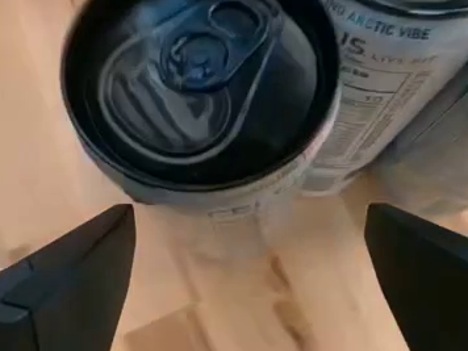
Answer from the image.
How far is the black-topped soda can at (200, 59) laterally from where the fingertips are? 1.4 cm to the left
